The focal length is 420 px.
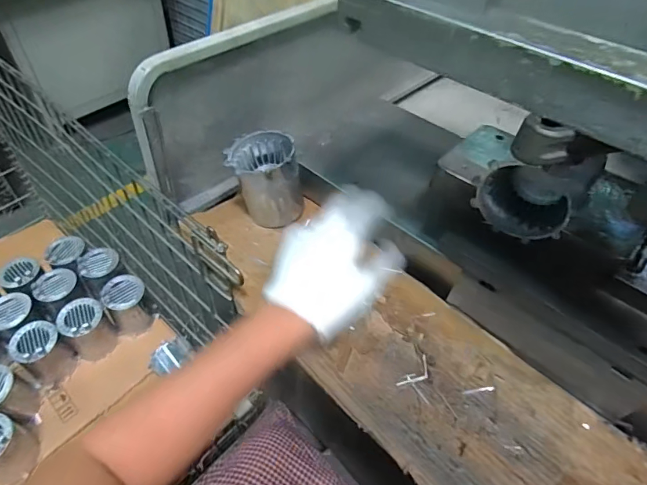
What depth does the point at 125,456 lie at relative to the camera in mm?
300

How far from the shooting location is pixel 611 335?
17.63 inches

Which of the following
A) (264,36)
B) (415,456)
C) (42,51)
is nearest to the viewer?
(415,456)

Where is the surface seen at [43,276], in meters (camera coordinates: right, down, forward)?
(-0.603, 0.073, 0.844)

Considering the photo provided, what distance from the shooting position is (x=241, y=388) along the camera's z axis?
0.360 m

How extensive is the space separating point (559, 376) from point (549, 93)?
1.112ft

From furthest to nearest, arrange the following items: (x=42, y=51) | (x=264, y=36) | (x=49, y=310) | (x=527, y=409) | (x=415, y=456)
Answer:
(x=42, y=51), (x=49, y=310), (x=264, y=36), (x=527, y=409), (x=415, y=456)

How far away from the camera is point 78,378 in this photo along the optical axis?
82.6 cm

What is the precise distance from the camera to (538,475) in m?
0.433

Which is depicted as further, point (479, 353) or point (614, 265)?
point (479, 353)

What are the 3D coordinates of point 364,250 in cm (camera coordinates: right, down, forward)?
(3.9, 0.8, 41.9)

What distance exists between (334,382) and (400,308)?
0.429ft

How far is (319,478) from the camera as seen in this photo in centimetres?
60.6

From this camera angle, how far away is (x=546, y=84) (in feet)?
0.971

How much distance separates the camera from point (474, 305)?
1.740ft

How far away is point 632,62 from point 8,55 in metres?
1.934

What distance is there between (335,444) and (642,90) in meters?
1.020

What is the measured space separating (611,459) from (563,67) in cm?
39.4

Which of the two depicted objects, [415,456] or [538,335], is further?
[538,335]

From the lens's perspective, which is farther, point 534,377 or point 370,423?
point 534,377

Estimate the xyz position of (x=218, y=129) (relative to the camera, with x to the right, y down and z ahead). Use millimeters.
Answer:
(-163, -175, 632)

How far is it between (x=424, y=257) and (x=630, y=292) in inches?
8.83

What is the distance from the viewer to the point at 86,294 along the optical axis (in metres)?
0.853
